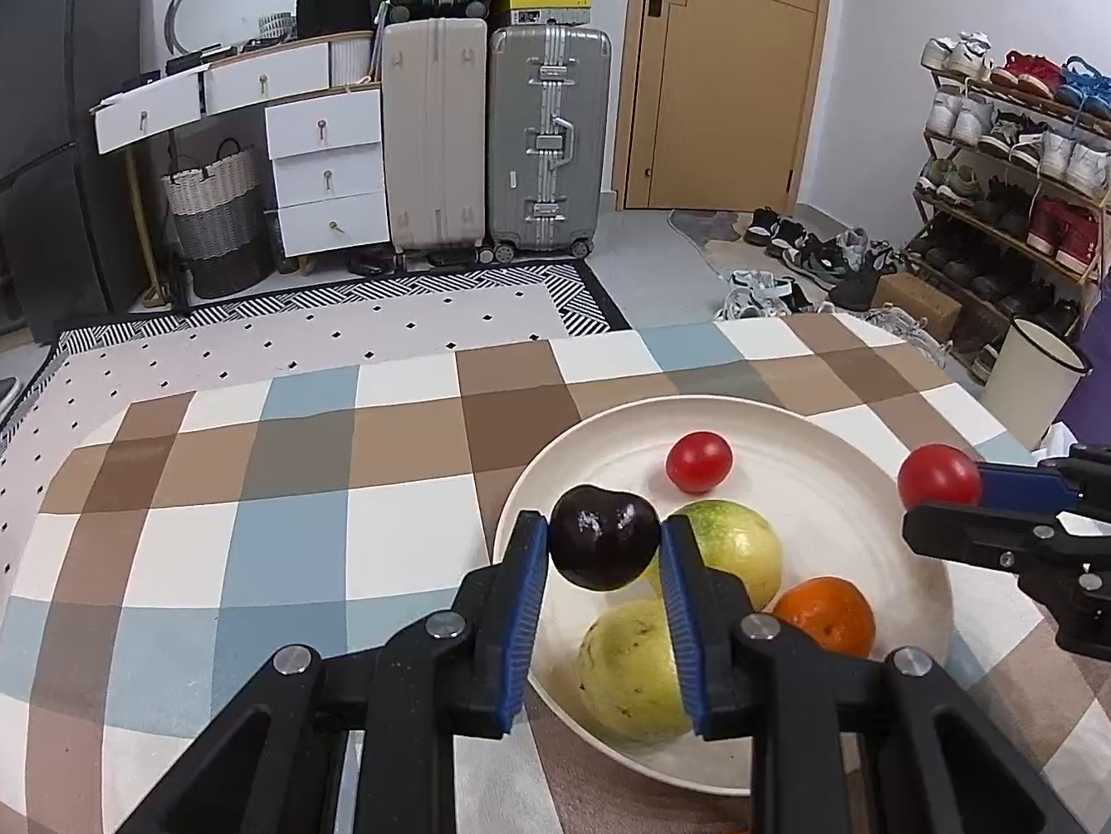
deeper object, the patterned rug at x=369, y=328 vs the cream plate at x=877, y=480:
the patterned rug
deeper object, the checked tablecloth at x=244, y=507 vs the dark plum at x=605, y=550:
the checked tablecloth
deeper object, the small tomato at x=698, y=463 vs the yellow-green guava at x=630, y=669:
the small tomato
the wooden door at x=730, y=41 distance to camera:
170 cm
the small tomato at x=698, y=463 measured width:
3 cm
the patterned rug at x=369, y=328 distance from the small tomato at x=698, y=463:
115 cm
